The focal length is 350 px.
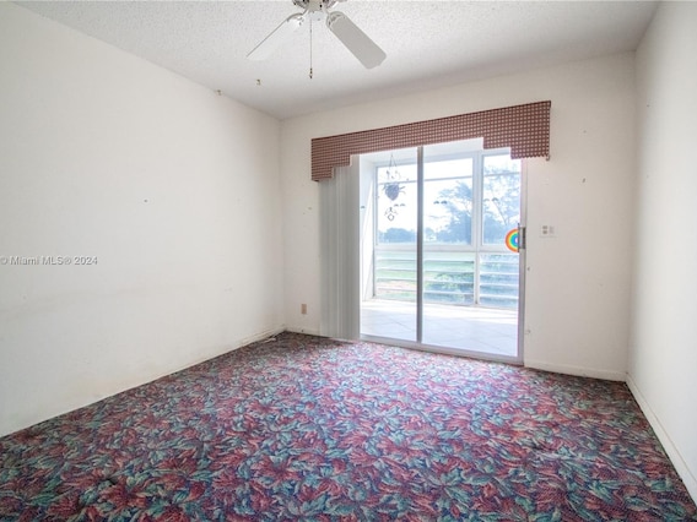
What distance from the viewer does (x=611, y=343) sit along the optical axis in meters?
2.80

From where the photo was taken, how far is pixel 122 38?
2321 millimetres

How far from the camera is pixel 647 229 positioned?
233 cm

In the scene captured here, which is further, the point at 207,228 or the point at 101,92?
the point at 207,228

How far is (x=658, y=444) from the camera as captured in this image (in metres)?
1.94

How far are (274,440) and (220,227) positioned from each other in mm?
2082

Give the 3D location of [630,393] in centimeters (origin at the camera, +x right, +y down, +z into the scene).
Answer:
(195, 92, 254)

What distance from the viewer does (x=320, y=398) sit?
246cm

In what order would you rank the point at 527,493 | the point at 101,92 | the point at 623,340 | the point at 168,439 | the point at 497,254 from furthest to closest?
the point at 497,254 → the point at 623,340 → the point at 101,92 → the point at 168,439 → the point at 527,493

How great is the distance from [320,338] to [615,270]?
270cm

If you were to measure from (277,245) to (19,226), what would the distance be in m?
2.40

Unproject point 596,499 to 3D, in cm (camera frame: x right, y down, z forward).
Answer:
(105, 101, 155)

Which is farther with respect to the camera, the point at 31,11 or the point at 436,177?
the point at 436,177

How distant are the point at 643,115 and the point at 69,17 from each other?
373cm

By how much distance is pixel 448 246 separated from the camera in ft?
19.7

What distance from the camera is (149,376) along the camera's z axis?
2702mm

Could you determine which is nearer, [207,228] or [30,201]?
[30,201]

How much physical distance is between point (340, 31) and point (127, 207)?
6.29ft

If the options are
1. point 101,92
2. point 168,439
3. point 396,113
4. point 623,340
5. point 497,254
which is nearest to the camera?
point 168,439

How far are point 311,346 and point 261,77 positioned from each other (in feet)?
8.38

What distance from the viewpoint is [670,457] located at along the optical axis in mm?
1804

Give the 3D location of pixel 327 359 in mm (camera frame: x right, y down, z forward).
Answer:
(-205, 911, 3246)

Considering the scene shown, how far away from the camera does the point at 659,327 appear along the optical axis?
6.76 ft
